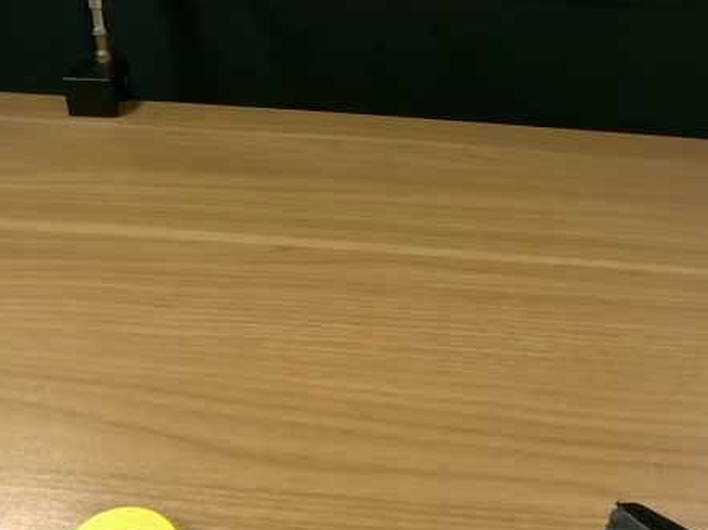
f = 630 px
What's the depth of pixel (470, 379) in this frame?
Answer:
32.3 centimeters
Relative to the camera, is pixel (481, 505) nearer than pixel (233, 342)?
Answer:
yes
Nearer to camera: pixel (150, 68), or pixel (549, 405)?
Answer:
pixel (549, 405)
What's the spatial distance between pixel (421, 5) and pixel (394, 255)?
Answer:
35.5 centimeters
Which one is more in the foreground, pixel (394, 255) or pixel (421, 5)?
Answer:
pixel (394, 255)
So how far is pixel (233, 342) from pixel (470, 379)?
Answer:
12.5 centimeters
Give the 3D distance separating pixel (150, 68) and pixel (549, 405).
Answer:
59.9 centimeters
